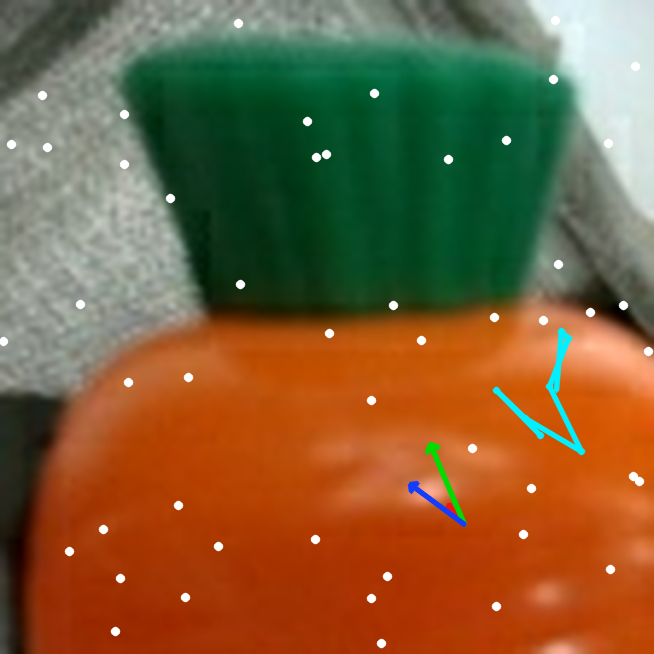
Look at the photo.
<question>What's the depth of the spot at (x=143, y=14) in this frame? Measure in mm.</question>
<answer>145 millimeters.</answer>
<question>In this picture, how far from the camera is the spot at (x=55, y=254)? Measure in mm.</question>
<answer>158 millimeters.</answer>
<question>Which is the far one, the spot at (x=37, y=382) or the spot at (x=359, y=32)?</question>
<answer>The spot at (x=37, y=382).</answer>
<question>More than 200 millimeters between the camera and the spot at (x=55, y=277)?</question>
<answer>No.</answer>
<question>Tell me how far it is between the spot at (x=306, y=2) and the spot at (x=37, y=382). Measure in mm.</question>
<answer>83 millimeters.</answer>
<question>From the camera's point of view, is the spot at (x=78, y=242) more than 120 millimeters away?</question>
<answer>Yes.</answer>
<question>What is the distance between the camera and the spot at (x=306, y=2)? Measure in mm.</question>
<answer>144 millimeters.</answer>
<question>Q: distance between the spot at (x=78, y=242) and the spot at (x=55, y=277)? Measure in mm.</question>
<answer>8 millimeters.</answer>
